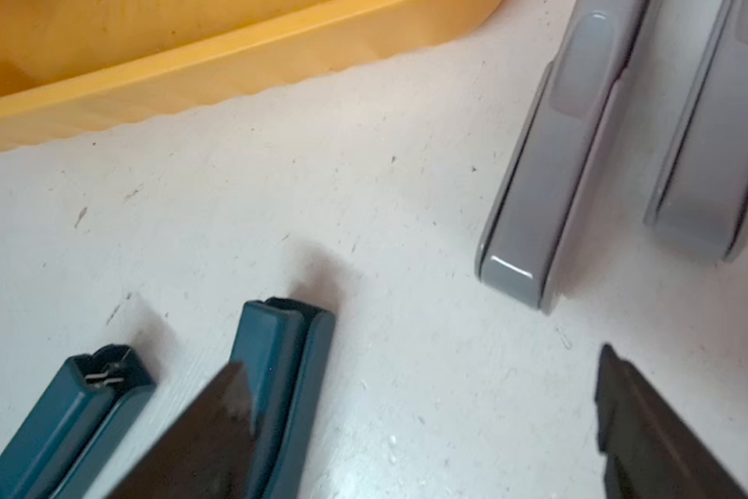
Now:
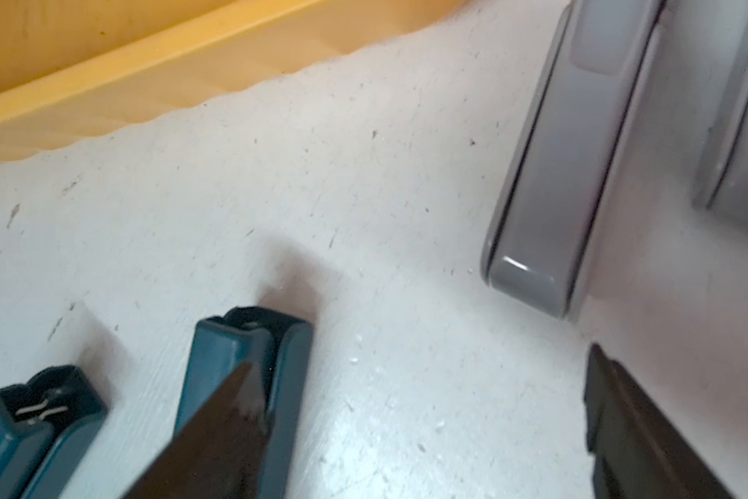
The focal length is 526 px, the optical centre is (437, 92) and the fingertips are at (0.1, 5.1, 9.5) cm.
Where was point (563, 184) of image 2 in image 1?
[540, 200]
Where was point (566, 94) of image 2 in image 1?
[546, 130]
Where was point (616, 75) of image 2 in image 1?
[584, 118]
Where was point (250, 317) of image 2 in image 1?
[284, 305]
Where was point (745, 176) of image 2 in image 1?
[677, 201]
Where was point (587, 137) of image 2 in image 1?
[560, 166]
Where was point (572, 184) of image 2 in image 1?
[547, 201]
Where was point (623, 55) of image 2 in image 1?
[589, 103]
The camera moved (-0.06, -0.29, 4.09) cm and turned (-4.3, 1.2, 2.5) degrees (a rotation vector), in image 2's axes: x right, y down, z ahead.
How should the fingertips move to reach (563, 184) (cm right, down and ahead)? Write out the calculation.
Same point in image 1: (540, 200)
Lens distortion: small
Without the rotation = (540, 200) rotated by (4.3, -1.2, -2.5) degrees = (531, 155)
Parallax in x = 531 - 563 = -32 px
Pixels from centre = 531 - 437 = 94 px
Depth = (focal length * move right - pixels from centre * move ahead) / parallax = (526 * (-0.06) - 94 * 4.09) / (-32) = (-31.56 - 384.46) / (-32) = -416.02 / (-32) = 13.0 cm
Right of the camera ~ 3.1 cm
Down from the camera ~ 2.1 cm
From the fingertips = (right, down, depth) - fingertips = (3.1, 2.1, 13.0) - (0.1, 5.1, 9.5) = (3.0, -3.0, 3.5) cm
Between the fingers? no
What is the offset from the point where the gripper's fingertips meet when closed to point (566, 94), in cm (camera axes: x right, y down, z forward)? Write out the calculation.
Same point in image 1: (546, 130)
Lens distortion: small
Without the rotation = (546, 130) rotated by (4.3, -1.2, -2.5) degrees = (535, 86)
Parallax in x = 535 - 566 = -31 px
Pixels from centre = 535 - 437 = 98 px
Depth = (focal length * move right - pixels from centre * move ahead) / parallax = (526 * (-0.06) - 98 * 4.09) / (-31) = (-31.56 - 400.82) / (-31) = -432.38 / (-31) = 13.9 cm
Right of the camera = (x - centre x) * depth / focal length = (566 - 437) * 13.9 / 526 = 3.4 cm
Down from the camera = (y - centre y) * depth / focal length = (94 - 92) * 13.9 / 526 = 0.1 cm
From the fingertips = (right, down, depth) - fingertips = (3.4, 0.1, 13.9) - (0.1, 5.1, 9.5) = (3.3, -5.0, 4.4) cm
Between the fingers? no
